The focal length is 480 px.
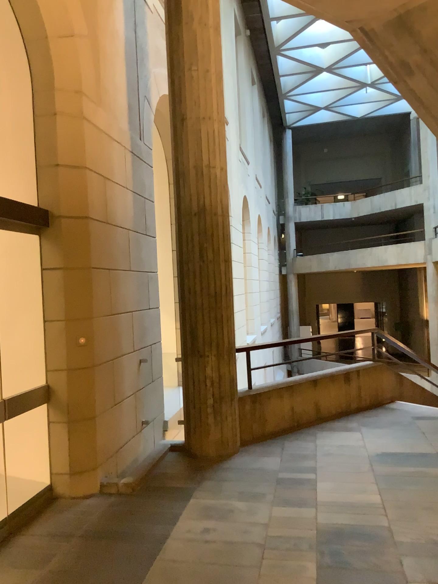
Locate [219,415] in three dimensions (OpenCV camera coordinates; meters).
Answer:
(0.01, 1.18, 4.40)

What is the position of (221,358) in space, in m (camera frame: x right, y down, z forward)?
(0.03, 0.66, 4.42)

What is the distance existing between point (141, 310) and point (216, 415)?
1.23 meters

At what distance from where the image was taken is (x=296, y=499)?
344 centimetres

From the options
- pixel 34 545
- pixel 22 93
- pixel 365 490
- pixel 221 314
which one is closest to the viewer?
pixel 34 545

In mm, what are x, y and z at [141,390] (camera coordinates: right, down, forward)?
(-734, 1001, 4645)

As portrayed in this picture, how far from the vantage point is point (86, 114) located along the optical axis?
12.5 feet

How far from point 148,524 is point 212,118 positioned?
3.35 metres

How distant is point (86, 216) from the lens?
3.77 meters

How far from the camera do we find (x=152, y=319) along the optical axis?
4.88 m

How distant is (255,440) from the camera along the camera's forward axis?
190 inches

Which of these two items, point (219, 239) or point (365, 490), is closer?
point (365, 490)

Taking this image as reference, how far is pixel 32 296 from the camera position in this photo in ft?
12.9

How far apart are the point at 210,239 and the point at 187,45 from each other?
5.80 feet

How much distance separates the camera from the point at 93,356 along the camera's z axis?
3.77 meters

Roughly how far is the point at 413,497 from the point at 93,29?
4307 mm

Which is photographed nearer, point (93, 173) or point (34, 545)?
point (34, 545)

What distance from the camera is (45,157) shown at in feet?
12.1

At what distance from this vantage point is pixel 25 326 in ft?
12.7

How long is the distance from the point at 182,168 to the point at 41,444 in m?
2.59

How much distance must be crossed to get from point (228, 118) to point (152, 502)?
135 inches

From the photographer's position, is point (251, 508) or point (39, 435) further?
point (39, 435)

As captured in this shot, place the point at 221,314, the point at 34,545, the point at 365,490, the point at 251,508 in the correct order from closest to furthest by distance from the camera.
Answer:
the point at 34,545 < the point at 251,508 < the point at 365,490 < the point at 221,314
